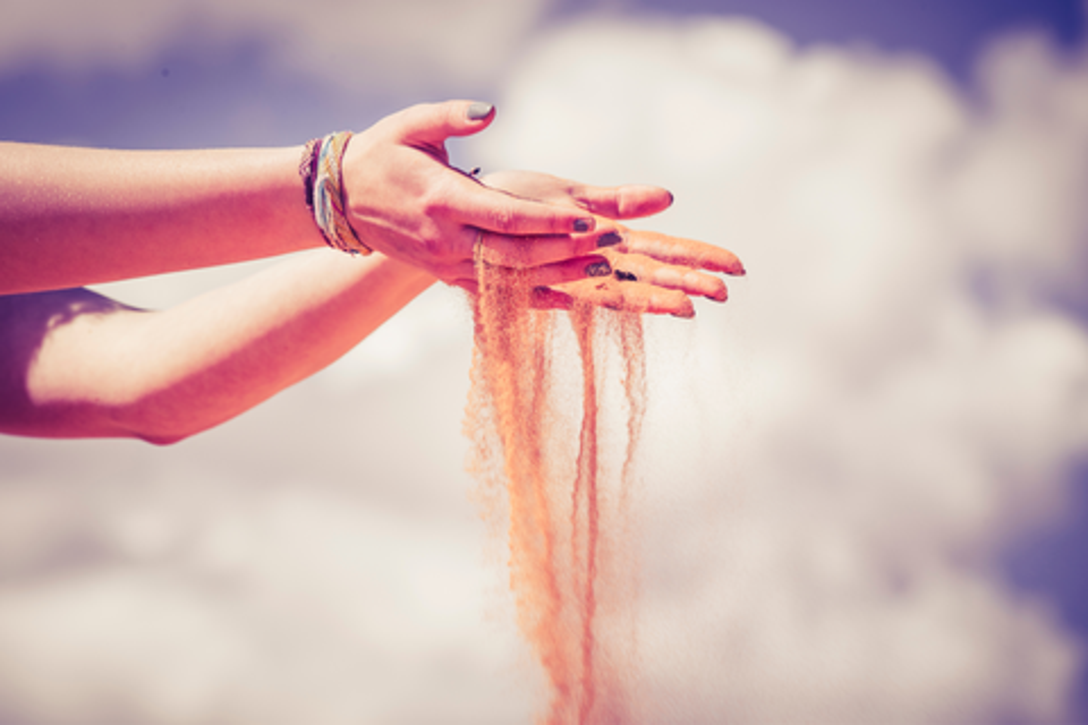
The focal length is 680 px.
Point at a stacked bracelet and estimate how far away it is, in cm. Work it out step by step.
Position in the image: (329, 191)
Edges: (318, 139), (341, 250)
Span in pixels = sqrt((341 - 318)^2 + (250 - 139)^2) = 113 px
Real span: about 6.7 cm
Distance from the camera = focal length * real span / span in pixels = 680 * 6.7 / 113 = 40.3 cm
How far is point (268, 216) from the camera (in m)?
0.406
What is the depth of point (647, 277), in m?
0.429
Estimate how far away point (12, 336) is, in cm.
56.0
